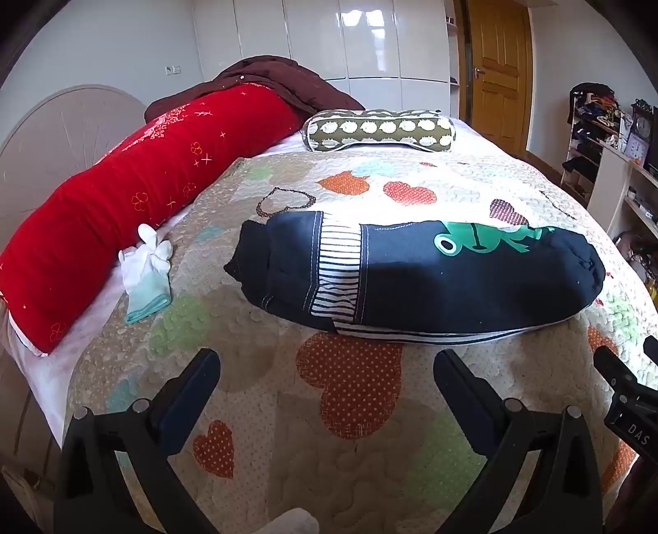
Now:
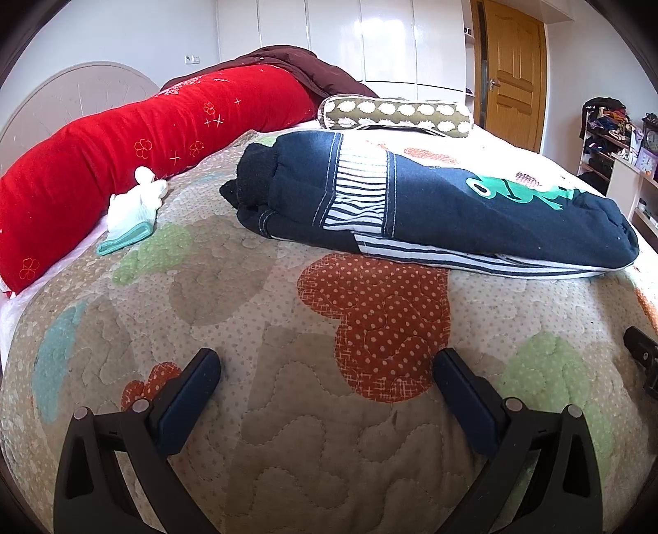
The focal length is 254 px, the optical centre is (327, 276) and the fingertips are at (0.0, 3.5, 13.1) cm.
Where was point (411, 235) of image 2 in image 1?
[375, 321]
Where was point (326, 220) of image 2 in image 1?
[313, 307]
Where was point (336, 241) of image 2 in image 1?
[321, 324]
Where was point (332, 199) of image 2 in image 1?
[316, 289]
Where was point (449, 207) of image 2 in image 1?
[409, 289]
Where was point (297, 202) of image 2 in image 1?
[289, 292]
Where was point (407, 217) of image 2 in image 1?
[374, 304]
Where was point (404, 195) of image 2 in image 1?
[373, 280]
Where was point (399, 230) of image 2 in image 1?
[366, 318]
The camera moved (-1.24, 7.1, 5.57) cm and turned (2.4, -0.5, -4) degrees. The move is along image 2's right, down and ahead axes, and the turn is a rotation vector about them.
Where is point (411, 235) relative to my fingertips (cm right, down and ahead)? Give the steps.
Same point in image 1: (375, 321)
Lens distortion: small
With the camera's turn undone = (375, 321) rotated by (-2.4, 0.5, 4) degrees = (374, 336)
Shift in y = 336 − 235 = 101 px
Pixels from centre = 336 − 276 = 60 px
Depth = (focal length × move down − pixels from centre × move ahead) ÷ shift = (254 × 7.1 − 60 × 5.57) ÷ 101 = (1803.4 − 334.2) ÷ 101 = 1469.2 ÷ 101 = 14.5 cm
Right of the camera ≈ 5.1 cm
Down from the camera ≈ -2.4 cm
From the fingertips = (right, down, depth) − fingertips = (5.1, -2.4, 14.5) − (0.0, 3.5, 13.1) = (5.1, -5.9, 1.4) cm
Is that point where the fingertips would close? no
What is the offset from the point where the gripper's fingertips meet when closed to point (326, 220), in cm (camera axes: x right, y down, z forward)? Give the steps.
Same point in image 1: (313, 307)
Lens distortion: small
With the camera's turn undone = (313, 307) rotated by (-2.4, 0.5, 4) degrees = (313, 317)
Shift in y = 317 − 220 = 97 px
Pixels from centre = 317 − 276 = 41 px
Depth = (focal length × move down − pixels from centre × move ahead) ÷ shift = (254 × 7.1 − 41 × 5.57) ÷ 97 = (1803.4 − 228.37) ÷ 97 = 1575.03 ÷ 97 = 16.2 cm
Right of the camera = (x − centre x) × depth ÷ focal length = (326 − 327) × 16.2 ÷ 254 = -0.1 cm
Down from the camera = (y − centre y) × depth ÷ focal length = (220 − 276) × 16.2 ÷ 254 = -3.6 cm
From the fingertips = (right, down, depth) − fingertips = (-0.1, -3.6, 16.2) − (0.0, 3.5, 13.1) = (-0.1, -7.1, 3.1) cm
Is that point where the fingertips would close? no
